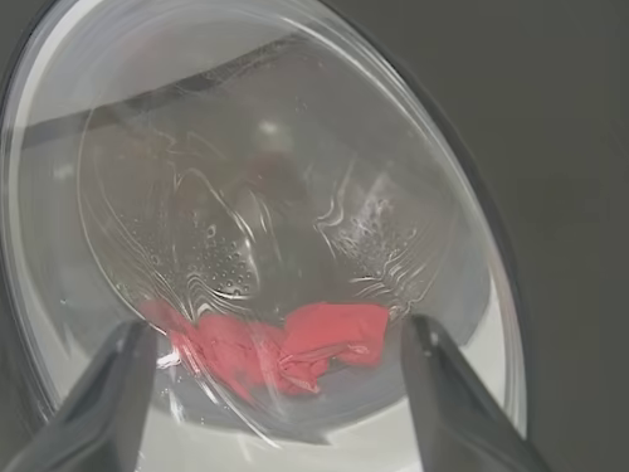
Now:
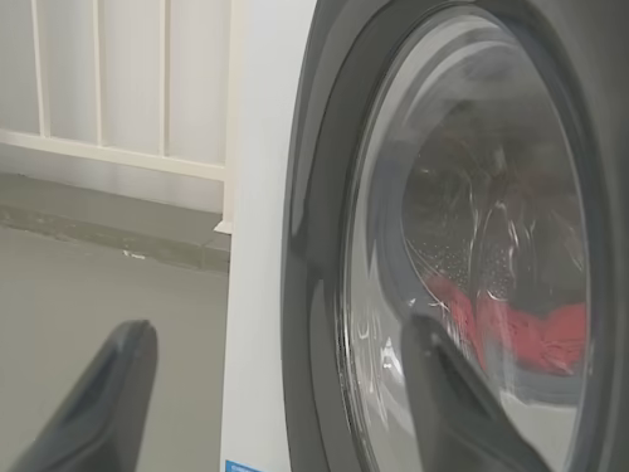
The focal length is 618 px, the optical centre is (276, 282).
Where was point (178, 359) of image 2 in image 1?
out of view
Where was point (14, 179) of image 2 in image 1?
out of view
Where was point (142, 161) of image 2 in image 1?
out of view
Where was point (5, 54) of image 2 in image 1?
out of view
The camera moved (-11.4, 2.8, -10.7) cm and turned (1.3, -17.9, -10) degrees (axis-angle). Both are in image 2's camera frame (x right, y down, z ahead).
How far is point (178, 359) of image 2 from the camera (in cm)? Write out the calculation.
Same point in image 1: out of view, so can't triangulate
Depth by eye: about 114.4 cm
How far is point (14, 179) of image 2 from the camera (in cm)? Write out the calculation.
Same point in image 1: out of view, so can't triangulate
Depth by eye: about 183.7 cm
